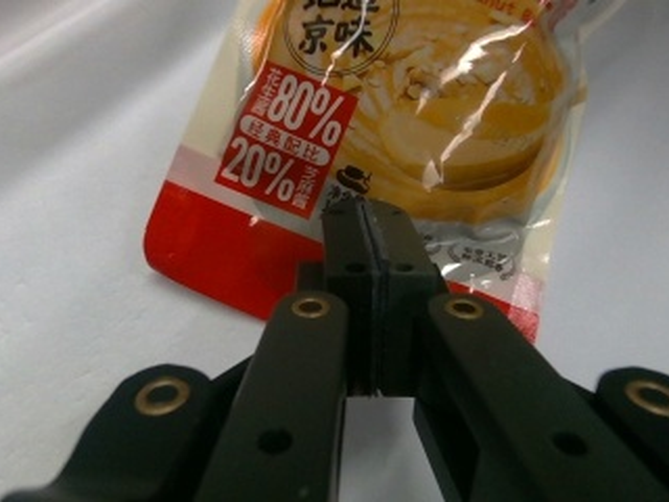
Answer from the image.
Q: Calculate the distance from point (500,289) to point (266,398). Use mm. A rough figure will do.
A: 65
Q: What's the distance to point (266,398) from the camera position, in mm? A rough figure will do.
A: 55
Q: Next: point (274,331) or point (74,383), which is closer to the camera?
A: point (274,331)
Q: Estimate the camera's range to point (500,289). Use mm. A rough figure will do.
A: 101
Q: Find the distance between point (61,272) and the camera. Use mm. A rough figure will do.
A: 110
